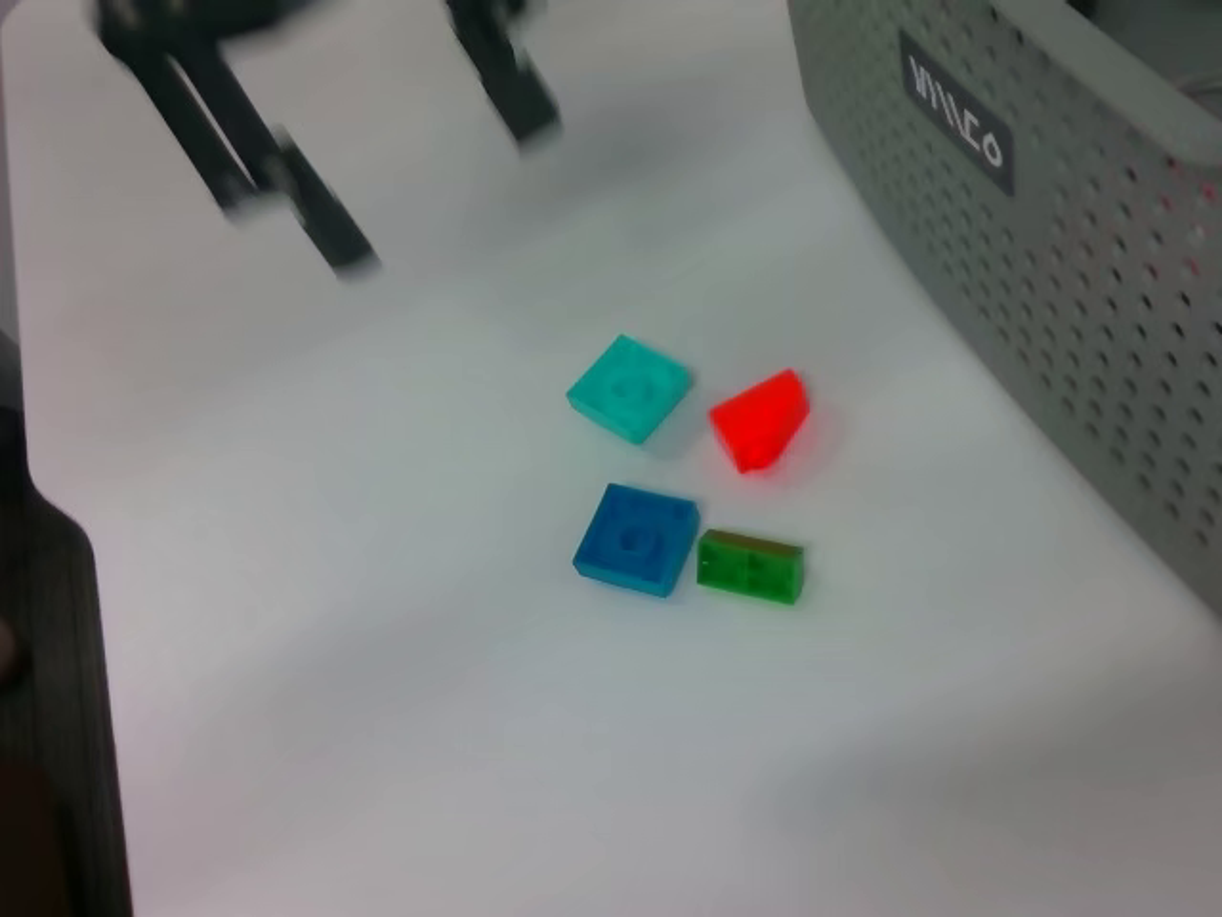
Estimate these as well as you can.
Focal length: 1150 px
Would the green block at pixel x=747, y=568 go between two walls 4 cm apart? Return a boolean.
True
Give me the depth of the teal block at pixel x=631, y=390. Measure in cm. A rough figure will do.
40 cm
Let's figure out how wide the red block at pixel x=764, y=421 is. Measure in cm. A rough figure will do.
2 cm
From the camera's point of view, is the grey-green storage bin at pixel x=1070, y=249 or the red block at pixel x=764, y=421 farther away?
The red block
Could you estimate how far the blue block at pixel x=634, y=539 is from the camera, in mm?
369 mm
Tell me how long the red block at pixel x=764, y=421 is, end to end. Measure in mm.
33 mm
